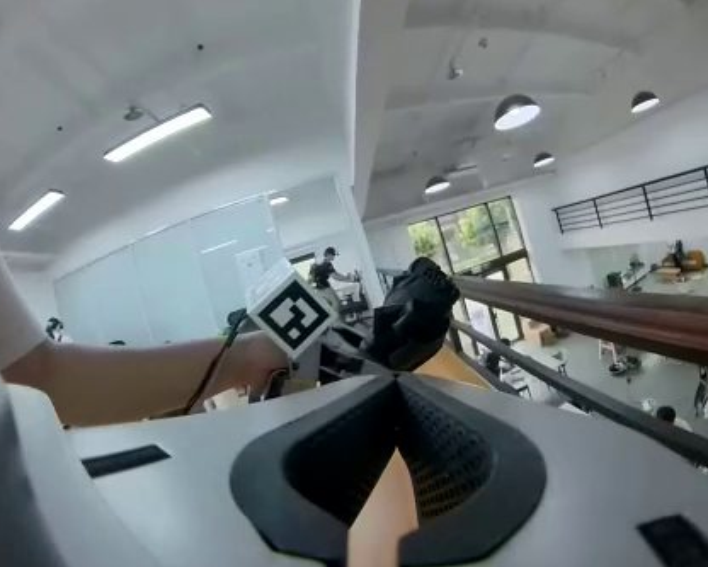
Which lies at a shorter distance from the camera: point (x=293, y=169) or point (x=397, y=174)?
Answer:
point (x=293, y=169)
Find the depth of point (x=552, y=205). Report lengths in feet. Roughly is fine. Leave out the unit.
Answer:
20
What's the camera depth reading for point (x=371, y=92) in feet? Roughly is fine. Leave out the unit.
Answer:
4
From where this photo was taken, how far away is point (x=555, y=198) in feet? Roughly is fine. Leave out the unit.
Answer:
19
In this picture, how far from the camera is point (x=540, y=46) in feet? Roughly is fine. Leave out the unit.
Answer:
7
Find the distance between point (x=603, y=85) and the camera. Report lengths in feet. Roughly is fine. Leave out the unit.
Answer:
9
